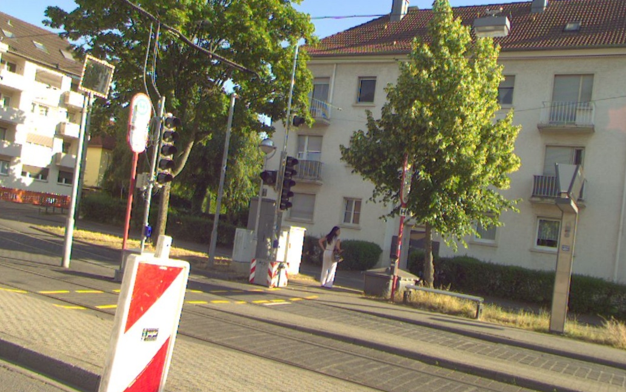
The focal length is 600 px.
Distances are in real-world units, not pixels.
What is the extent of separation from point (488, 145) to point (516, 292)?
25.7 feet

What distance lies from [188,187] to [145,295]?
1181 inches

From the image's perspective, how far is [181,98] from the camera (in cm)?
1939

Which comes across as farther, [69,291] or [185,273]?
[185,273]

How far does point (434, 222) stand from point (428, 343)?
569cm

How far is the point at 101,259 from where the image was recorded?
639 inches

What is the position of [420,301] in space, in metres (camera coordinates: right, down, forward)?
(2.66, 2.52, 14.90)

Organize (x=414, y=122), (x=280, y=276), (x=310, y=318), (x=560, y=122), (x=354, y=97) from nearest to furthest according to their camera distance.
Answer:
1. (x=310, y=318)
2. (x=414, y=122)
3. (x=280, y=276)
4. (x=560, y=122)
5. (x=354, y=97)

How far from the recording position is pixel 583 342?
12595 mm

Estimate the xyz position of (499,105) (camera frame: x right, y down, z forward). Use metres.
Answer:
(5.15, -2.42, 16.87)

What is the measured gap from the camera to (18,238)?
18.5 m

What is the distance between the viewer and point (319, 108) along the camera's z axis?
30664 millimetres

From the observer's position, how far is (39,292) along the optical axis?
30.7 feet

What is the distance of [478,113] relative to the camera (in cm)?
1374

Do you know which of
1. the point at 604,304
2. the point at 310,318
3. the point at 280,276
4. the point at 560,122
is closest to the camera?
the point at 310,318

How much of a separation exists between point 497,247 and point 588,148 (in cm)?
521

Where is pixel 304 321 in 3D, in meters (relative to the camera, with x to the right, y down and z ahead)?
(-0.15, 2.00, 9.85)

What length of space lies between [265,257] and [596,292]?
11246 mm

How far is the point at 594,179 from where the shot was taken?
2433cm

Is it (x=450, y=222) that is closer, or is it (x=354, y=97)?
(x=450, y=222)

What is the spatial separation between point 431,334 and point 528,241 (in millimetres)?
15176

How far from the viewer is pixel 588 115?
24.7 meters

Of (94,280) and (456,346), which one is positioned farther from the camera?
(94,280)
